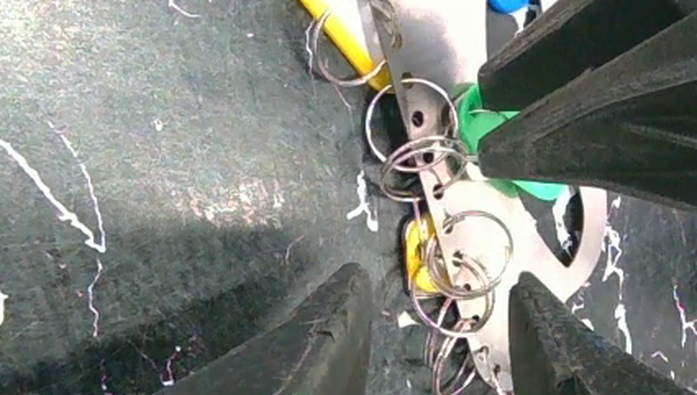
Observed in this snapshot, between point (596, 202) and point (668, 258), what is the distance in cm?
6.3

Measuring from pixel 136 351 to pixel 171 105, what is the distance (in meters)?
0.05

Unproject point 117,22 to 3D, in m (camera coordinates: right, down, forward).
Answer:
(-0.044, -0.034, 0.143)

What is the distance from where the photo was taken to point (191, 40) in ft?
0.50

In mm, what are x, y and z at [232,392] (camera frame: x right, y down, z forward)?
(-13, 23, 84)

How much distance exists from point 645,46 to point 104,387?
0.405 feet

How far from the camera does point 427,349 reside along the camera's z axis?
0.20 metres

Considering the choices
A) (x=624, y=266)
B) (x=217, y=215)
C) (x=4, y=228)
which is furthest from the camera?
(x=624, y=266)

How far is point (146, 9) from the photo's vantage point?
146 millimetres

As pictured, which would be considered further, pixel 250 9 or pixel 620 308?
pixel 620 308

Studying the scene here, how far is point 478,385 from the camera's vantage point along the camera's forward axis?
0.21 metres

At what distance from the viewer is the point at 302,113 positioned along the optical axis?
0.17 metres

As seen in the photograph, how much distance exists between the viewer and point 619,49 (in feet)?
0.52

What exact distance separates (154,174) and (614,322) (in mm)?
175

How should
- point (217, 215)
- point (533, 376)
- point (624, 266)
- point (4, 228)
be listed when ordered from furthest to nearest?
point (624, 266)
point (217, 215)
point (4, 228)
point (533, 376)

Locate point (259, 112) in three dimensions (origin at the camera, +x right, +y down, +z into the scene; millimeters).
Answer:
(-19, -19, 161)

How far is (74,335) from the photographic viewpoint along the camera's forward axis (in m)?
0.14

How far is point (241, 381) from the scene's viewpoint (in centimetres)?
8.9

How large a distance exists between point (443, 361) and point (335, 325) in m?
0.10

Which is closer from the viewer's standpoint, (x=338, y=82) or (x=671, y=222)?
(x=338, y=82)

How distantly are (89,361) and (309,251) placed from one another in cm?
5.2

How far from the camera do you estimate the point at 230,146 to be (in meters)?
0.16

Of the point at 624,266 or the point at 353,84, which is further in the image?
the point at 624,266
